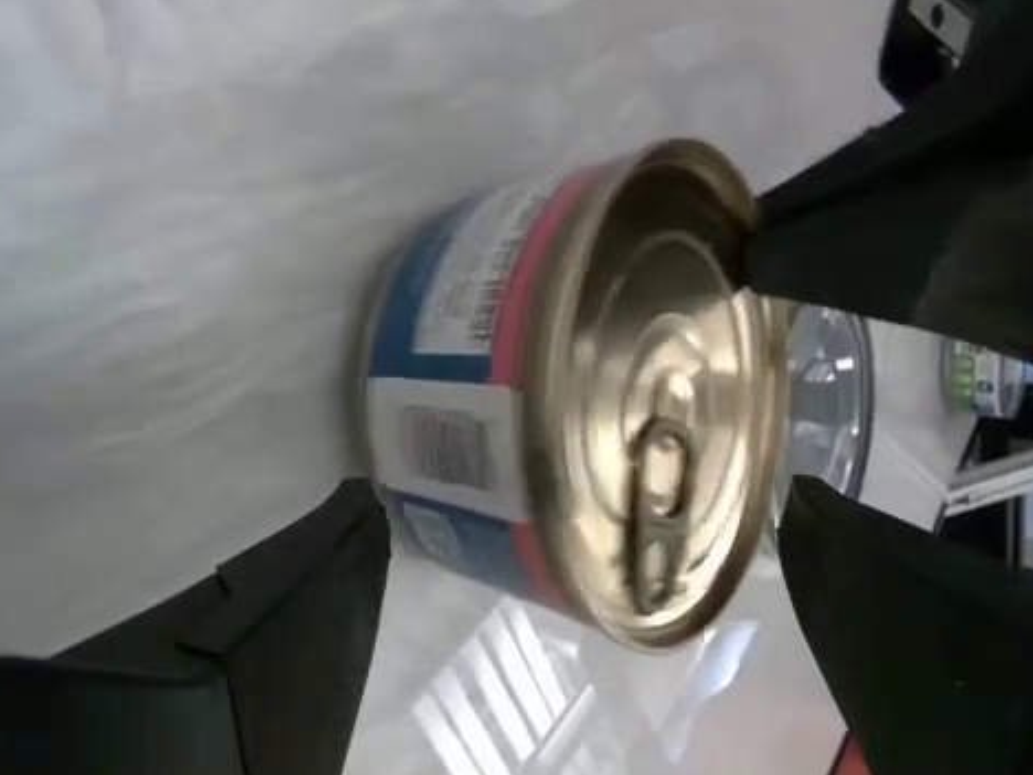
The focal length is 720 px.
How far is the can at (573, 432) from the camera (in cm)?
10.6
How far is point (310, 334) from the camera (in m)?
0.117
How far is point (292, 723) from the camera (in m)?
0.072
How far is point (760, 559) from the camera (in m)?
0.260
